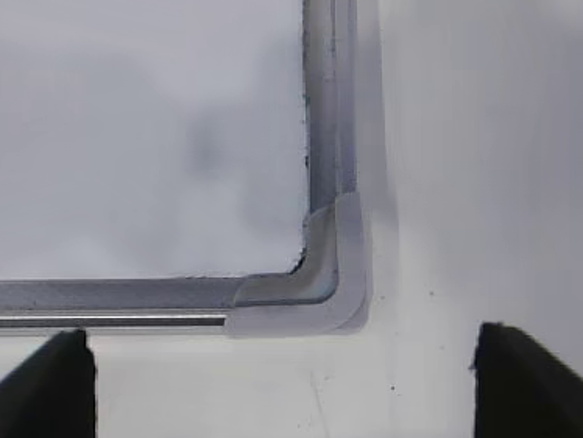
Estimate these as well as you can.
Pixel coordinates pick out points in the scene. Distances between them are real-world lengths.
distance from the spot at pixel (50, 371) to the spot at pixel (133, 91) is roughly 7.8 inches
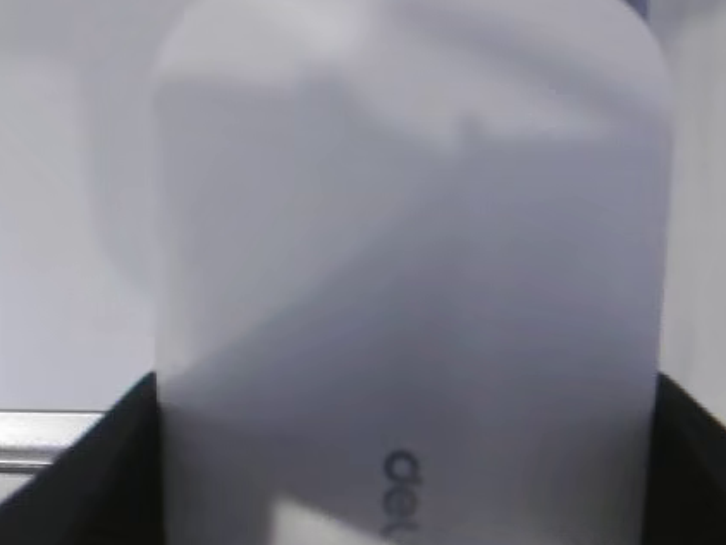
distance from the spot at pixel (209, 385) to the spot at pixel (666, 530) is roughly 2.2 inches
